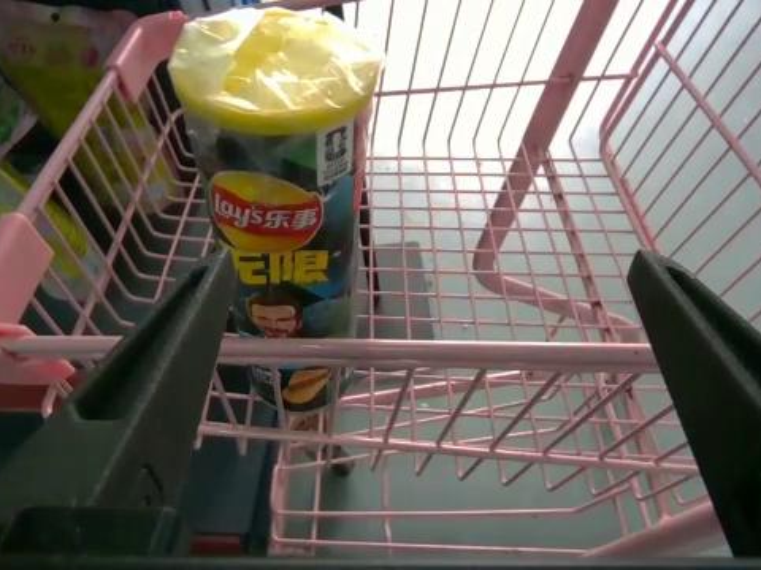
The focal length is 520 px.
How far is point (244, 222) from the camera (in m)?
0.18
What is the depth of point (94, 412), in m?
0.08
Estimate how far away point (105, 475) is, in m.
0.07
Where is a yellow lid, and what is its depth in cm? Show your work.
Pixel: (273, 68)
Opposite edges: (170, 71), (379, 71)
Apparent size = 379 - 170 = 209 px
Actual size ≈ 6.4 cm
Depth = focal length · actual size / apparent size = 520 · 6.4 / 209 = 15.9 cm
